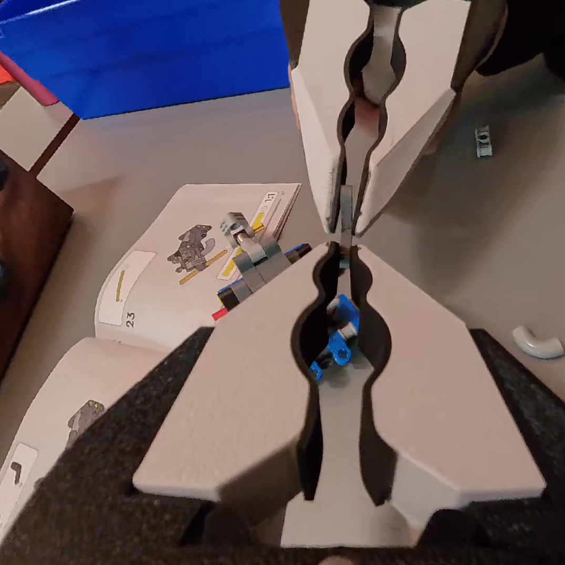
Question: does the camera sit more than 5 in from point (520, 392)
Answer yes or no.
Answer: No

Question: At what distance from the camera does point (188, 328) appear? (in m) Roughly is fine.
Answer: 0.25 m

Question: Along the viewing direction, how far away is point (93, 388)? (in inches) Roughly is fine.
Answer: 10 in

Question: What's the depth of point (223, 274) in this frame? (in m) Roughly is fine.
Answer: 0.27 m

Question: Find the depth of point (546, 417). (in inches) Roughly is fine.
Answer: 3 in

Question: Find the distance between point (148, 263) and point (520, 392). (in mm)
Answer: 259 mm

